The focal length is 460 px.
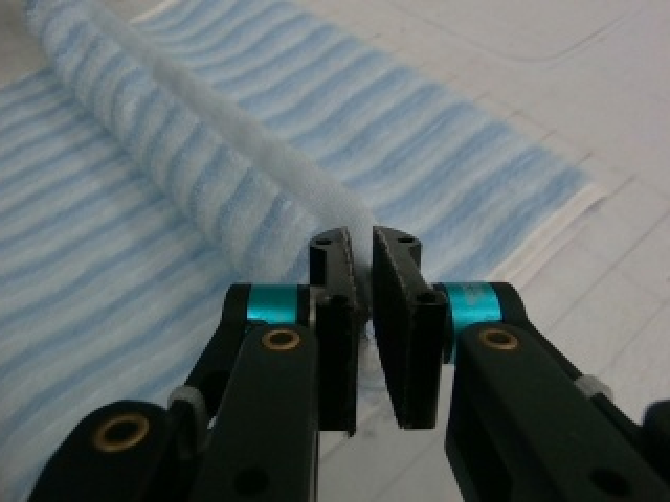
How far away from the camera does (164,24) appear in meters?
0.282

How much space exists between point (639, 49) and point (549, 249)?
0.526ft

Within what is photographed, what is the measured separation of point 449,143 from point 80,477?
19.7cm

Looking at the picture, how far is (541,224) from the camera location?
0.183 meters

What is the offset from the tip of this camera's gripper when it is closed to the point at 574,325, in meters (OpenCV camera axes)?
(0.078, 0.019, 0.045)

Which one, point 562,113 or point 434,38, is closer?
point 562,113

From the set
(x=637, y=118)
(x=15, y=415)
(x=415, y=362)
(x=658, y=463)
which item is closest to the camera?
(x=658, y=463)

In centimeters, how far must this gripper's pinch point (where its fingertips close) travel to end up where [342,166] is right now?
9.8

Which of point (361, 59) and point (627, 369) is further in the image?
point (361, 59)

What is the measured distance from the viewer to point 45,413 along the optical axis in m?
0.139

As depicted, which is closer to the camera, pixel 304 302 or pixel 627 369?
pixel 304 302

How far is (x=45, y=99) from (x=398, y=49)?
19.6 centimetres

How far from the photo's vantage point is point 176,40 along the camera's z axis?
267 mm

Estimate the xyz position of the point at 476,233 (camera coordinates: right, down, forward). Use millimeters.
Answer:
(55, -7, 180)

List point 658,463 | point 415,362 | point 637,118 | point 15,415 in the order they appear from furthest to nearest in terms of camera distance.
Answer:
point 637,118 > point 15,415 > point 415,362 > point 658,463

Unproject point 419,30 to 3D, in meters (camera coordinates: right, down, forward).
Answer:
(0.050, -0.131, 0.271)

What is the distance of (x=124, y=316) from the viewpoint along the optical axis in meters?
0.160

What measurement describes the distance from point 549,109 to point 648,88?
0.181ft

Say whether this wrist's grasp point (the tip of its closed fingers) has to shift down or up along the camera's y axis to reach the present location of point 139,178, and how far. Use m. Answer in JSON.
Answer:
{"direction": "up", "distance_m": 0.039}

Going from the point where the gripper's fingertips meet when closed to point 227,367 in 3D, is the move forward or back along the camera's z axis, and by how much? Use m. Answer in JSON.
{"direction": "back", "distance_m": 0.042}

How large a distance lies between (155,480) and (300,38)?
26.6 cm

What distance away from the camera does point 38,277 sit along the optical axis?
170mm

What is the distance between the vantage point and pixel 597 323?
0.518 feet

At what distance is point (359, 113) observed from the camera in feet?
0.731

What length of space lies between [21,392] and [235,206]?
0.306 ft

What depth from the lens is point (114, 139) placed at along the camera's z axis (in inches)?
8.33

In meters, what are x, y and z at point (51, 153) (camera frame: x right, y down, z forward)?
(-0.135, -0.046, 0.209)
